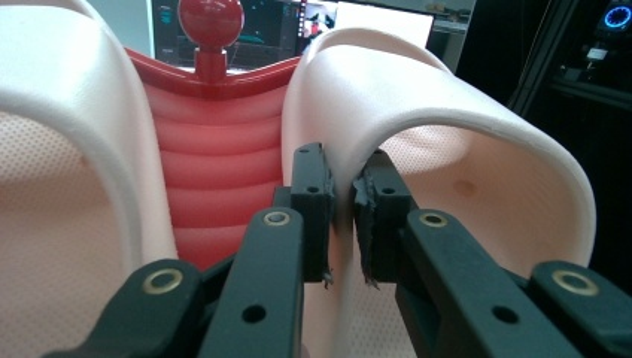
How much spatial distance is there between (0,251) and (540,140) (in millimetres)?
170

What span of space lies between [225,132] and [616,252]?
1260 mm

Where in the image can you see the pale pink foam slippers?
(416, 149)

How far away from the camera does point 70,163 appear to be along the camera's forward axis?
120 millimetres

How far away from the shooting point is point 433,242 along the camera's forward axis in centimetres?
6.6

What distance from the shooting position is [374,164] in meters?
0.096

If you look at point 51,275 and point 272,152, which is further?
point 272,152

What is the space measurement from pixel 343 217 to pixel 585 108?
48.18 inches

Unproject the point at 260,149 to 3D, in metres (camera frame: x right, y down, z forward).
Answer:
(-0.030, -0.016, 0.174)

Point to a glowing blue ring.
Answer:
(616, 15)

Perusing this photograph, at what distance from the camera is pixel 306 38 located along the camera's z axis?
5.528 feet

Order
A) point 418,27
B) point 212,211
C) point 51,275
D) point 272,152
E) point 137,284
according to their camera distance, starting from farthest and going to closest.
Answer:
point 418,27 → point 272,152 → point 212,211 → point 51,275 → point 137,284

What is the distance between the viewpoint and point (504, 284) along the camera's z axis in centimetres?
5.5

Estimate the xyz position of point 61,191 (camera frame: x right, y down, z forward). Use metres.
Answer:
(-0.091, 0.004, 0.114)

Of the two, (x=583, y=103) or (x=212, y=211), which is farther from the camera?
(x=583, y=103)

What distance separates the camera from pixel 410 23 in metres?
1.471

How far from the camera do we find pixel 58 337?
8.9cm

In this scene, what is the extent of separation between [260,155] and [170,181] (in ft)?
0.150

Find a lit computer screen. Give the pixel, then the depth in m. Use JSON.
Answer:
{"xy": [261, 35], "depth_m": 1.641}

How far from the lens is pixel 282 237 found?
0.221ft
